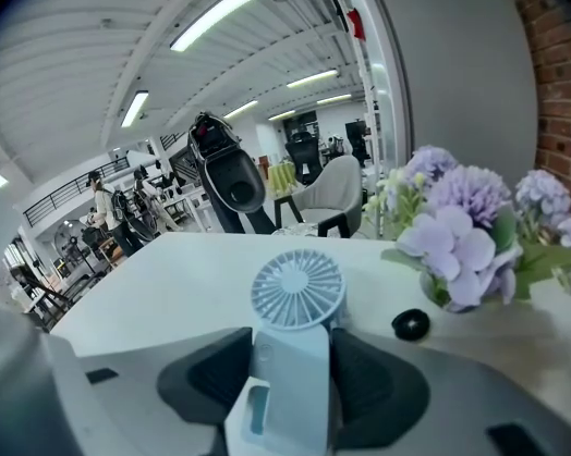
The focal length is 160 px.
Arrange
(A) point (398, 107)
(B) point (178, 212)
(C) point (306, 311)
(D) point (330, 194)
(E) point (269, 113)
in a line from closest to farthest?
(C) point (306, 311) < (A) point (398, 107) < (D) point (330, 194) < (B) point (178, 212) < (E) point (269, 113)

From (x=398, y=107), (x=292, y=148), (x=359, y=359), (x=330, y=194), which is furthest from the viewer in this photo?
(x=292, y=148)

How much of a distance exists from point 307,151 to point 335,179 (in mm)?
1773

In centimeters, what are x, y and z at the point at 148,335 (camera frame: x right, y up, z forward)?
(-16.5, -12.2, 13.9)

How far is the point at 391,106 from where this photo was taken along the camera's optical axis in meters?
0.398

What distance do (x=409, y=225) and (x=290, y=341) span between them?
0.102 m

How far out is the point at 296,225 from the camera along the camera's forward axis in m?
0.972

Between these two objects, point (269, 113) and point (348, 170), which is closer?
point (348, 170)

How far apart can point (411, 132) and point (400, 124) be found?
0.039 m

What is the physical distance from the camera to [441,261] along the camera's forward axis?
64 millimetres

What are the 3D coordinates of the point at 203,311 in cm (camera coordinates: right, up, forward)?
(-9.3, -9.1, 16.0)

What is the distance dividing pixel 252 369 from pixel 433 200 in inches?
5.70

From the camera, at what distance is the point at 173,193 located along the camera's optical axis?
13.188 ft

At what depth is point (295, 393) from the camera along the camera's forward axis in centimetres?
5.8

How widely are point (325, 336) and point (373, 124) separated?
1.098 meters

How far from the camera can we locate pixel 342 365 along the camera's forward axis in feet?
0.219

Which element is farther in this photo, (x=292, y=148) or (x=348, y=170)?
(x=292, y=148)

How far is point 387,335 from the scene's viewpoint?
0.090 metres

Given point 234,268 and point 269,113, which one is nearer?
point 234,268

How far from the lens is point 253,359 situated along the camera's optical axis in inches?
2.99

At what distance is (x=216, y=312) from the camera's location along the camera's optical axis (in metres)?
0.154

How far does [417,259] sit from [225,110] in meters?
5.797

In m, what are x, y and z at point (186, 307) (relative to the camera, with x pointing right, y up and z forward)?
(-0.122, -0.094, 0.172)
